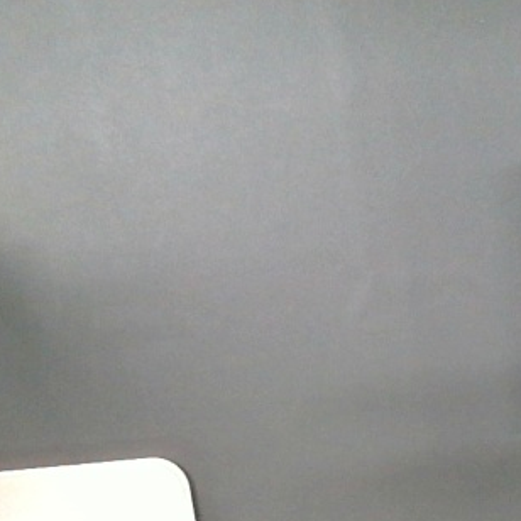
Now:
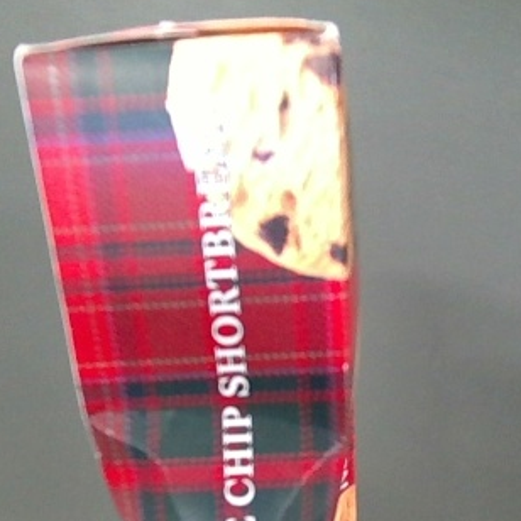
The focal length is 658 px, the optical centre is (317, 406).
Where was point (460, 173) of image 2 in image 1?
out of view
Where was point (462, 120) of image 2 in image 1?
out of view
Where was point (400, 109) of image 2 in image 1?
out of view
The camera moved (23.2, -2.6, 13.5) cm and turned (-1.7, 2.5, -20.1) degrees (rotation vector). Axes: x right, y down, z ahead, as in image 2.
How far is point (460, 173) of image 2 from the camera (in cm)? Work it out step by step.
In image 1: out of view, so can't triangulate
Estimated depth ~ 39.3 cm
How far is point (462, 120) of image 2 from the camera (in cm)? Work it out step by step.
In image 1: out of view, so can't triangulate
Estimated depth ~ 38.5 cm
